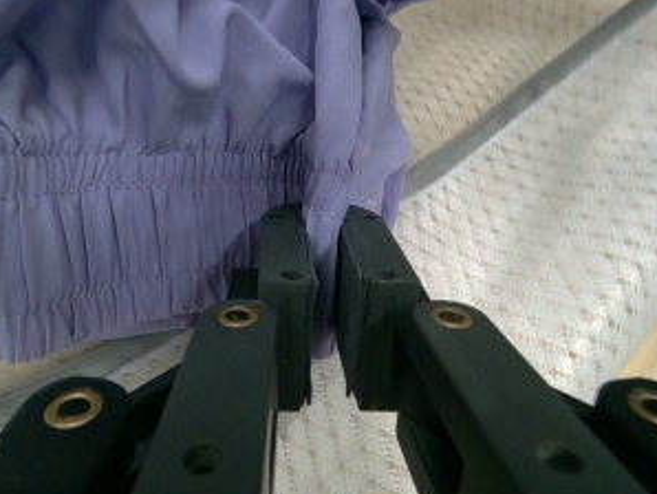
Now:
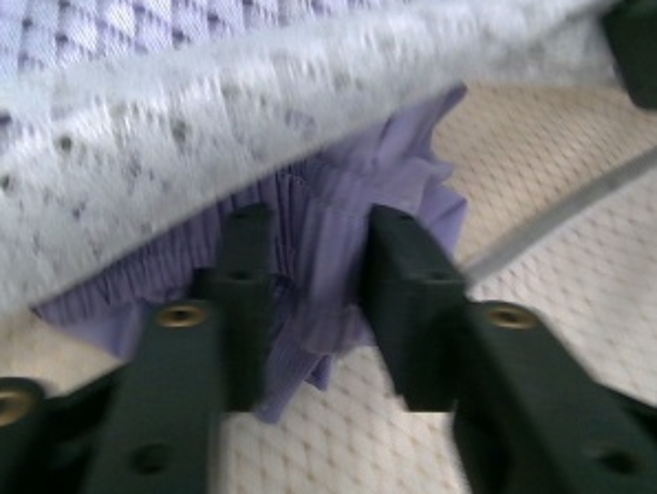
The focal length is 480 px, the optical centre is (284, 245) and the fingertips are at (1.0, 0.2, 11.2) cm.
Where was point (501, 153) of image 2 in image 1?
[427, 67]
